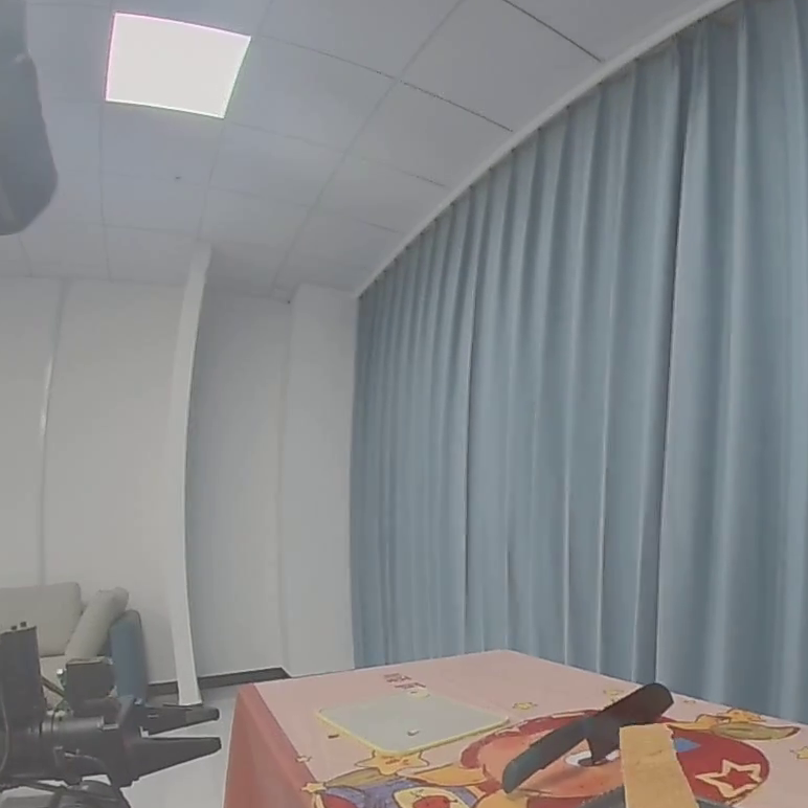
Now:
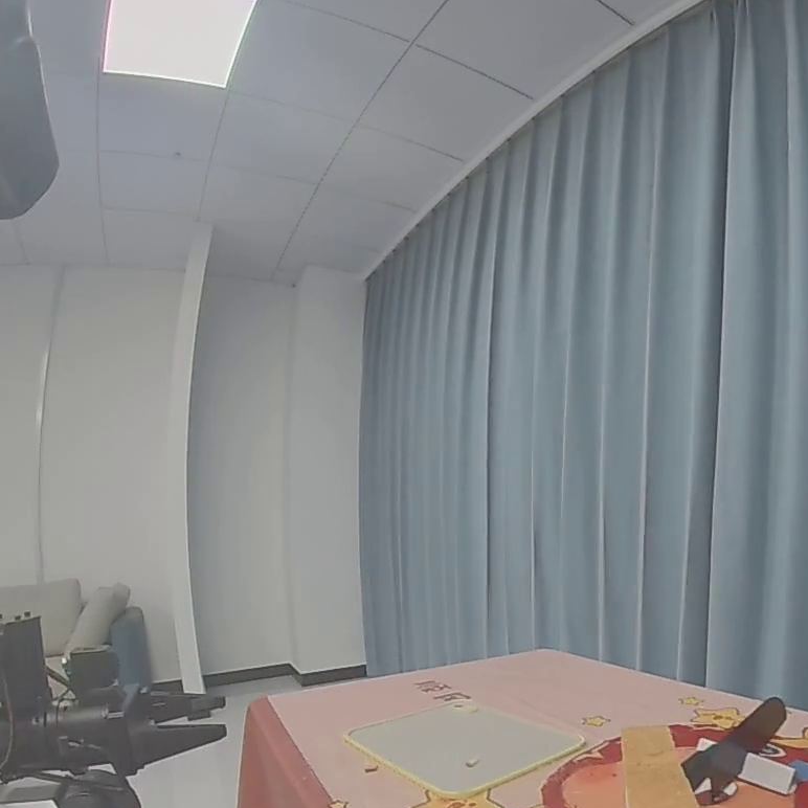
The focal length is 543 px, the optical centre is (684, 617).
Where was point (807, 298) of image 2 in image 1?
[747, 326]
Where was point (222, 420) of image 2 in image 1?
[219, 429]
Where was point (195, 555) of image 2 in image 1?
[191, 559]
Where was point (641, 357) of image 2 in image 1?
[602, 379]
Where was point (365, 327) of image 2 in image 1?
[357, 341]
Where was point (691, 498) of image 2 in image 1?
[643, 511]
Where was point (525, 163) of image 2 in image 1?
[505, 191]
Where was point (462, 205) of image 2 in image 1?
[447, 228]
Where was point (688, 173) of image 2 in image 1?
[647, 205]
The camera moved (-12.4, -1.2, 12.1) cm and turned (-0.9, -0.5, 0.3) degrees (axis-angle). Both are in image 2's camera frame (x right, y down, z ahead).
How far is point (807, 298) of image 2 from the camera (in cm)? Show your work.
Same point in image 1: (747, 326)
Lens distortion: too large to triangulate
Depth by eye ≈ 118.2 cm
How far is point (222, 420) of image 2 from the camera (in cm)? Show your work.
Same point in image 1: (219, 429)
Lens distortion: too large to triangulate
Depth by eye ≈ 289.7 cm
